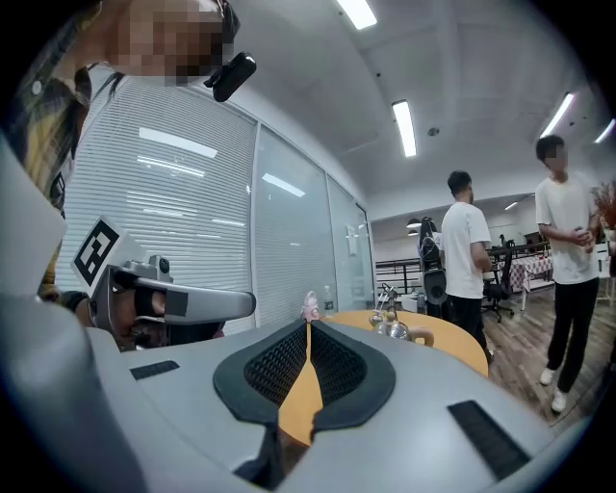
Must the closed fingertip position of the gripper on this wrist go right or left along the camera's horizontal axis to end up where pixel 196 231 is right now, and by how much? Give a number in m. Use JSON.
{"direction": "left", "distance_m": 0.589}

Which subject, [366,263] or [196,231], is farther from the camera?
[366,263]

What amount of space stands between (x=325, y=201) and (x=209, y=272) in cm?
149.7

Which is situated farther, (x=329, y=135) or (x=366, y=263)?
(x=366, y=263)

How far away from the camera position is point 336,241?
1.86 meters

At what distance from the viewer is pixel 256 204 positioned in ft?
3.13

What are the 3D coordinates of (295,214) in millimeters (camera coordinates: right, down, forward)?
(-128, -299, 1271)

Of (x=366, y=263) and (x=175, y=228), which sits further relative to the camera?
(x=366, y=263)

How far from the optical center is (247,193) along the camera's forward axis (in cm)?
91.9

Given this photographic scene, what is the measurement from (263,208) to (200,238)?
1.544 feet

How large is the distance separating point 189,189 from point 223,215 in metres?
0.25

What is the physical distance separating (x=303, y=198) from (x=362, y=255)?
1865 millimetres

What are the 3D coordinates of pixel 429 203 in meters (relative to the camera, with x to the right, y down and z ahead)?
(2.799, -1.029, 2.741)

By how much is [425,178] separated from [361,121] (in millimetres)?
2079

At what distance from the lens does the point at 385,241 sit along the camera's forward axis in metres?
5.52

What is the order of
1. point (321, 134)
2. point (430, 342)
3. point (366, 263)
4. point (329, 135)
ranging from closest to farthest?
1. point (430, 342)
2. point (321, 134)
3. point (329, 135)
4. point (366, 263)

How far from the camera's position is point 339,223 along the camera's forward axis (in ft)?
6.59

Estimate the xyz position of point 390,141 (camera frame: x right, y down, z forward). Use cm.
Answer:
(176.1, -232.8, 250.9)

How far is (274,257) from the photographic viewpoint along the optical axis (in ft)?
3.39

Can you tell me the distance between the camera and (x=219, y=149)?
2.528ft

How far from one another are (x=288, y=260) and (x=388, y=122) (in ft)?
10.39

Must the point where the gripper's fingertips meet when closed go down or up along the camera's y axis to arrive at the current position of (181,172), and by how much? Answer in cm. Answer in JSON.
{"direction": "up", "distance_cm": 46.4}

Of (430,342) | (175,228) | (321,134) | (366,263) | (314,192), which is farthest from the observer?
(366,263)

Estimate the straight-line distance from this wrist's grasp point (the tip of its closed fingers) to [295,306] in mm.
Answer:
1116

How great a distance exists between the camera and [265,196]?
1.02 m

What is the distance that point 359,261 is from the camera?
101.00 inches

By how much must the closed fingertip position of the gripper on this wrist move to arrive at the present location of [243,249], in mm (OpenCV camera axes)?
(-406, -40, 751)
